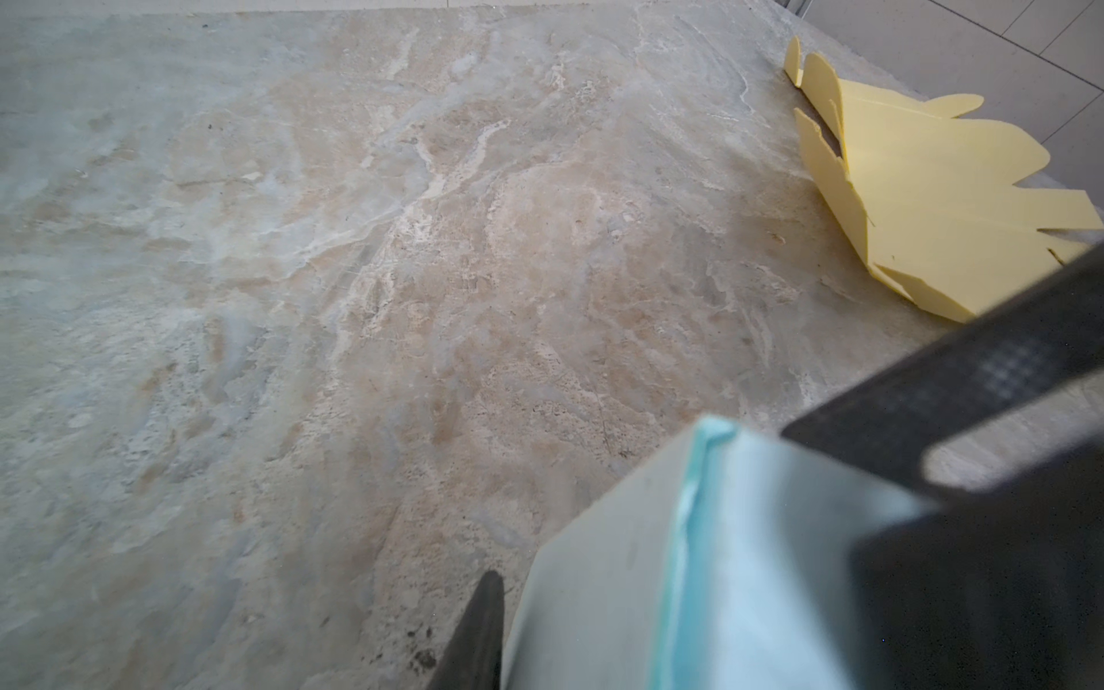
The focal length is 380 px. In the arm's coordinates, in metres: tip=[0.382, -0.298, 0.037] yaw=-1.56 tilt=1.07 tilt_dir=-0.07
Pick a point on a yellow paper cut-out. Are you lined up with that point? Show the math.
Yellow paper cut-out: pixel (937, 217)
Going straight down, the gripper lands at: (516, 602)
Offset right in the picture ≈ 0.293 m
Offset up in the picture ≈ 0.220 m
Picture right, in the arm's axes = (cos(yaw), sin(yaw)) = (cos(-1.56), sin(-1.56)) = (0.011, -1.000)
Picture up, in the arm's axes = (-sin(yaw), cos(yaw)) = (1.000, 0.011)
Move = offset right × picture right + offset up × picture up = 0.293 × (0.011, -1.000) + 0.220 × (1.000, 0.011) = (0.223, -0.291) m
Goal = tip + move = (0.382, -0.298) + (0.223, -0.291) = (0.605, -0.589) m
Length of the move = √(0.223² + (-0.291)²) = 0.367 m
Lined up (within 0.02 m)? 0.367 ≥ 0.02, so no
